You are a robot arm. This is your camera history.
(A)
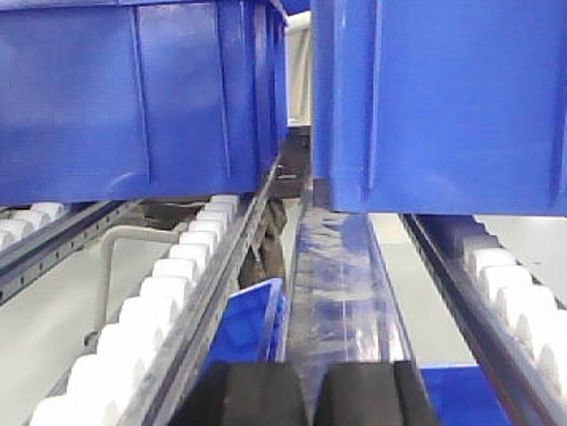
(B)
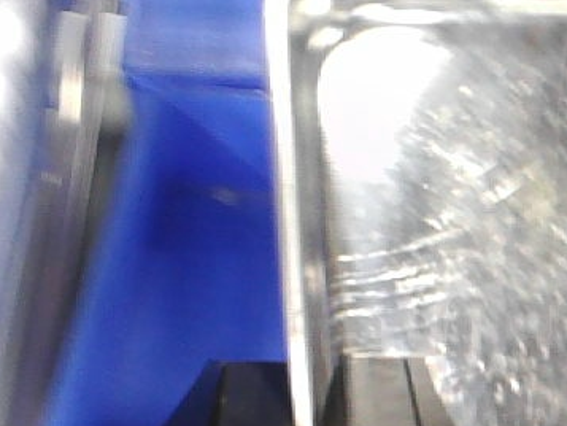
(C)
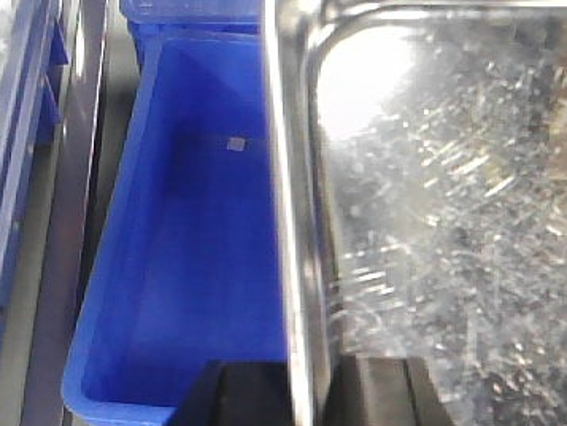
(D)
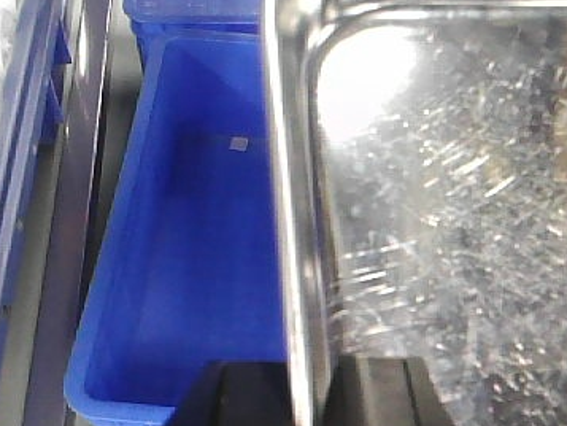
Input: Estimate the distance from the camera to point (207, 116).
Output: 892 mm
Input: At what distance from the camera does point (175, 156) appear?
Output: 867 mm
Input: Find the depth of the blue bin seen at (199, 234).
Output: 842 mm
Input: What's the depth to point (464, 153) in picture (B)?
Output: 162 mm
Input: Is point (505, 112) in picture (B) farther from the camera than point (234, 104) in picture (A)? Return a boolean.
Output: false
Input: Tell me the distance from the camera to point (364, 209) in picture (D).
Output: 165 mm
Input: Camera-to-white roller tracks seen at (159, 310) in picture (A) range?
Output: 371 mm
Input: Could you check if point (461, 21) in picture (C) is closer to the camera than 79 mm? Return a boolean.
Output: false
